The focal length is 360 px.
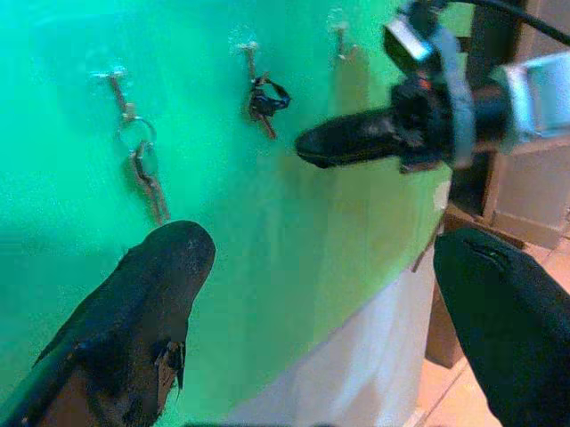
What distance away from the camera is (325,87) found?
280 millimetres

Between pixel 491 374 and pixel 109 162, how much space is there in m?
0.183

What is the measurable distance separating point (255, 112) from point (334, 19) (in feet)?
0.318

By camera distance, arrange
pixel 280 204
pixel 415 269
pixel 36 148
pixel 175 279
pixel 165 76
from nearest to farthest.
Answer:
pixel 175 279 → pixel 36 148 → pixel 165 76 → pixel 280 204 → pixel 415 269

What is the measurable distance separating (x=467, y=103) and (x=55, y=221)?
0.233 meters

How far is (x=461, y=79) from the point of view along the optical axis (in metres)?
0.216

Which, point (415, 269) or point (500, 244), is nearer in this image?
point (500, 244)

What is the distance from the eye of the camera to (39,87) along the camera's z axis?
159 mm

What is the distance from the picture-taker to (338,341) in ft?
1.384

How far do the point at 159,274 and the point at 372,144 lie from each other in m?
0.194

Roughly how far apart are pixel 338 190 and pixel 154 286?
27.1 centimetres

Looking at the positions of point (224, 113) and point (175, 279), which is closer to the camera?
point (175, 279)

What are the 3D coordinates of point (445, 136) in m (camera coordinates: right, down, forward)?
(0.095, -0.046, 0.219)

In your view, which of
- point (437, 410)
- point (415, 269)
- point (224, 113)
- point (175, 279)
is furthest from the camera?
point (437, 410)

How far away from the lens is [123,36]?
0.572 feet

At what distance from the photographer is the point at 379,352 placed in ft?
1.676

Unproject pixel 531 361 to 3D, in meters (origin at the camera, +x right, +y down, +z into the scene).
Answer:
(0.043, 0.027, 0.064)

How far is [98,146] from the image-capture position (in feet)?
0.589

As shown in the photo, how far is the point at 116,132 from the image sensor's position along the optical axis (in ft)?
0.600

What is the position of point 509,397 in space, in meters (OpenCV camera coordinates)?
(0.042, 0.035, 0.069)

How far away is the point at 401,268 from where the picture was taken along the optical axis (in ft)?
1.529
